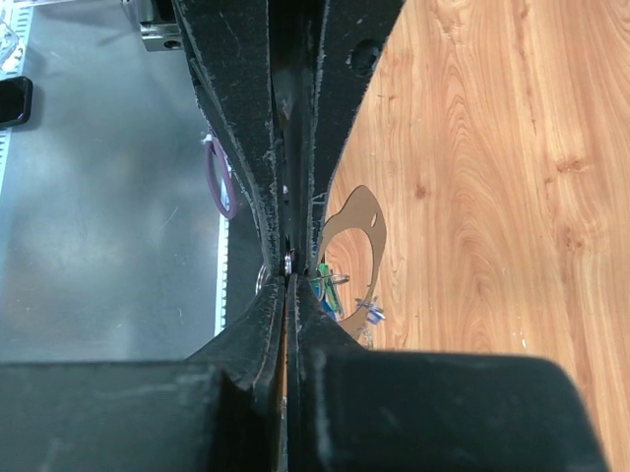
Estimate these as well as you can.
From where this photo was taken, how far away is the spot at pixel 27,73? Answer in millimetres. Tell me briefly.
Roughly 619 millimeters from the viewpoint.
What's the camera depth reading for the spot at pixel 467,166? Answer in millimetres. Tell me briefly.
Close to 513 millimeters.
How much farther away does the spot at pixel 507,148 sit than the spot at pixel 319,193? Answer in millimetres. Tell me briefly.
Roughly 389 millimeters farther from the camera.
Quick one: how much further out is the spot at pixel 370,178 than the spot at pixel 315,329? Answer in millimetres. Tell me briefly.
Approximately 430 millimeters.
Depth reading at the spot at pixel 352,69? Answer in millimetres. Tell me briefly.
103 millimeters or so.
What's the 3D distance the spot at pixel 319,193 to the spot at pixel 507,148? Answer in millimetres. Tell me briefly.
Estimated: 458 millimeters.
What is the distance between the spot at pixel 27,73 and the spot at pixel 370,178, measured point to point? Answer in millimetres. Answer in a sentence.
It's about 555 millimeters.
